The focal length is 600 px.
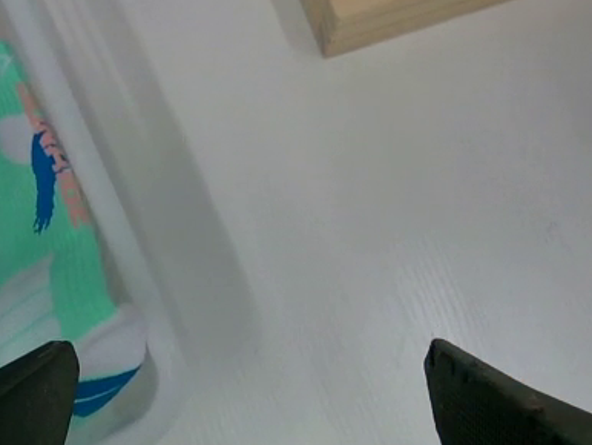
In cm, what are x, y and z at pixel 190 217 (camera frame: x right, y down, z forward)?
(-7.0, -0.3, 39.7)

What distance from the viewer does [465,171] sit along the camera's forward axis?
16.72 inches

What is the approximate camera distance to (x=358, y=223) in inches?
16.07

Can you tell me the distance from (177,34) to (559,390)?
35.2 centimetres

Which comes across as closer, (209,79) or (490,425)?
(490,425)

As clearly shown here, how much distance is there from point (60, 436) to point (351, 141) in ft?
1.05

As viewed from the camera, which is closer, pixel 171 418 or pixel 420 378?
pixel 171 418

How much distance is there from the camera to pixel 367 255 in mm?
404

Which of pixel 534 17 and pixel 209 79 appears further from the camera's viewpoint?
pixel 534 17

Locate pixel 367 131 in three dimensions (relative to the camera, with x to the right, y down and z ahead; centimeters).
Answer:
(4.8, -6.1, 42.4)

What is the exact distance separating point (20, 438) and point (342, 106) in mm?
350

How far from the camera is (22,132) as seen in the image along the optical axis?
30.8 centimetres

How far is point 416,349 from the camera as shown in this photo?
1.288 ft

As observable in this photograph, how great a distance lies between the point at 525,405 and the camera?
3.91 inches

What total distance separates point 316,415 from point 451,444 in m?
0.26

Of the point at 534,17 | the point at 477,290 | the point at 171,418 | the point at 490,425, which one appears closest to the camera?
the point at 490,425

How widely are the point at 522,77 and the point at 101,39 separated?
0.30 meters

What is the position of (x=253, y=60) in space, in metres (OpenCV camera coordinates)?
(-0.030, -0.112, 0.428)

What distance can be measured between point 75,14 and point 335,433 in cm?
33.6

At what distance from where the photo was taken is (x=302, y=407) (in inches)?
14.80

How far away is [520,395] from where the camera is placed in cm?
10.7

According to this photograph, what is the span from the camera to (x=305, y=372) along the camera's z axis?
38.1cm

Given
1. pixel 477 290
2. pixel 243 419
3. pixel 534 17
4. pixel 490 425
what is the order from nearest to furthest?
pixel 490 425, pixel 243 419, pixel 477 290, pixel 534 17
